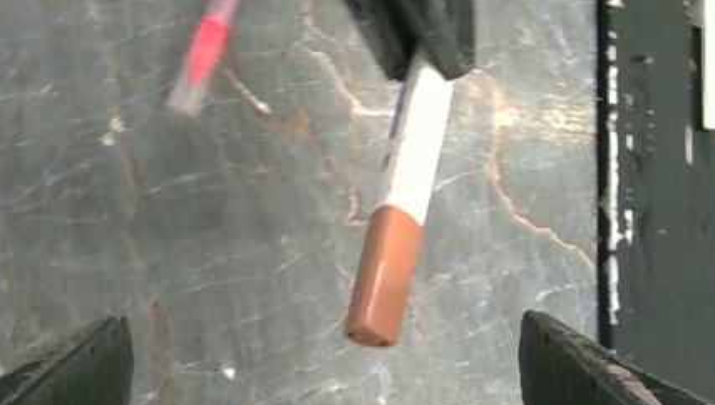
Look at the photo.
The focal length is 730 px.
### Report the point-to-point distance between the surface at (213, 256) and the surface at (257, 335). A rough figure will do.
Around 0.04 m.

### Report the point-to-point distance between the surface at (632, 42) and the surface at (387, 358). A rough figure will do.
Around 0.18 m.

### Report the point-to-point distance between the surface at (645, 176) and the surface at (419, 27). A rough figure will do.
Around 0.20 m.

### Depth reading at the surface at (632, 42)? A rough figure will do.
Around 0.34 m.

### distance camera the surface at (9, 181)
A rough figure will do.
Around 0.28 m.

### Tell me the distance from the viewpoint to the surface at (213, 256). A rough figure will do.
Around 0.29 m.

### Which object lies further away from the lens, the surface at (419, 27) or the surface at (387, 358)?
The surface at (387, 358).

